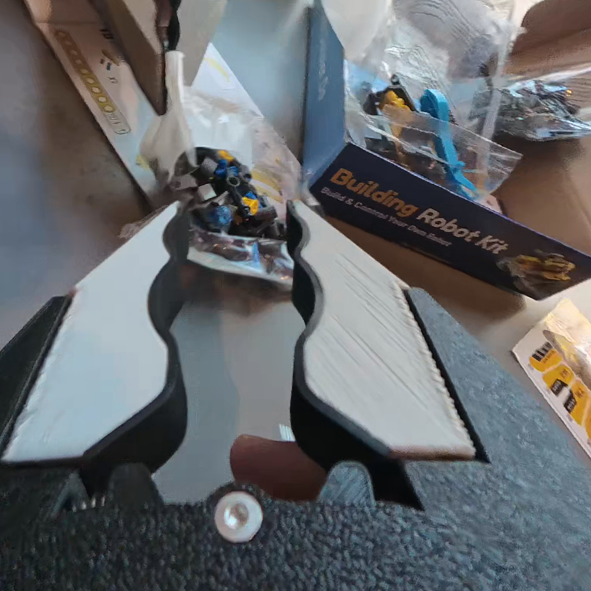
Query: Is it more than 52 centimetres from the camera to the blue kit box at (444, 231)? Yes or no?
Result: no
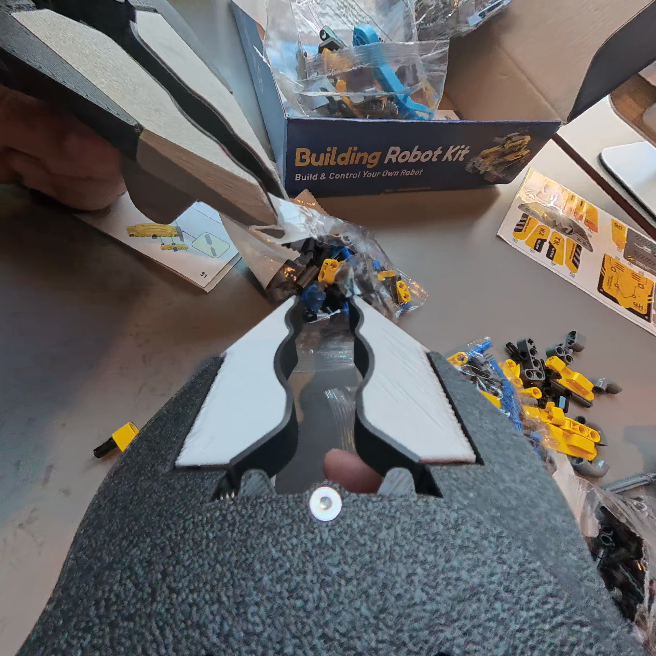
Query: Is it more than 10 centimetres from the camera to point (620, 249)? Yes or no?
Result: yes
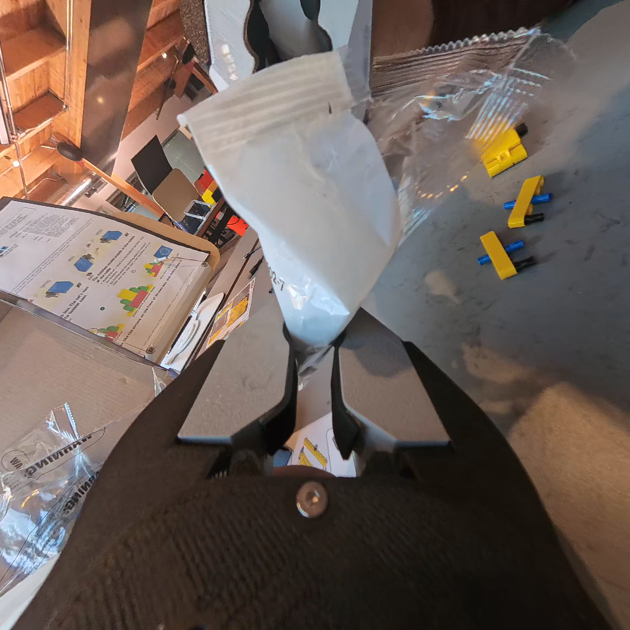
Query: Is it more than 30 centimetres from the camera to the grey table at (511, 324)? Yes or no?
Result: no
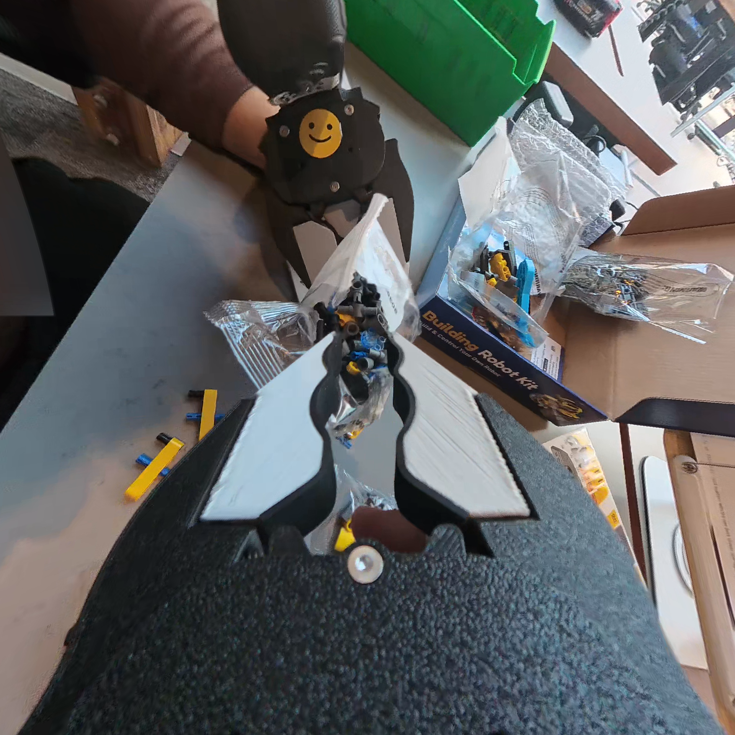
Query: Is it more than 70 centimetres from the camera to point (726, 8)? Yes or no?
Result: yes
